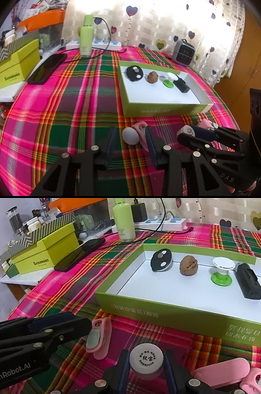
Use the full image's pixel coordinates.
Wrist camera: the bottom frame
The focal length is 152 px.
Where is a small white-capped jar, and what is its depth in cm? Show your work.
Position in the image: (145, 359)
Edges: (146, 343), (146, 379)
Apparent size = 379 − 343 = 36 px
Physical size ≈ 2.8 cm
Distance = focal length × physical size ÷ apparent size = 152 × 2.8 ÷ 36 = 11.8 cm
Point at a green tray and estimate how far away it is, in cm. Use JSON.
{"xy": [195, 320], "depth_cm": 13.7}
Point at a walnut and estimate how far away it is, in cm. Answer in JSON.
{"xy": [188, 265], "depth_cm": 20.5}
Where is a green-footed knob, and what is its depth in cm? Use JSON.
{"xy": [221, 271], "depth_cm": 18.5}
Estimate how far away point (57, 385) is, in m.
0.136
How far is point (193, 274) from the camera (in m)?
0.222
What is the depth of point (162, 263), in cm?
23.3
